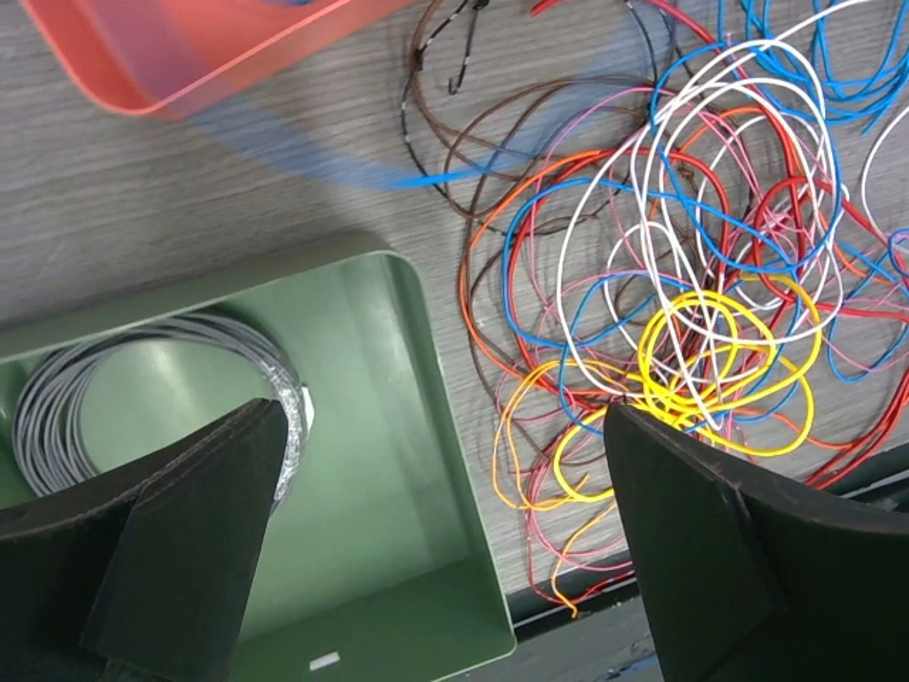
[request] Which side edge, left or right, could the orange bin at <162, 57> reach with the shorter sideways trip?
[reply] Left
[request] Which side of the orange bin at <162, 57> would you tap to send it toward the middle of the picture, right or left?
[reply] Left
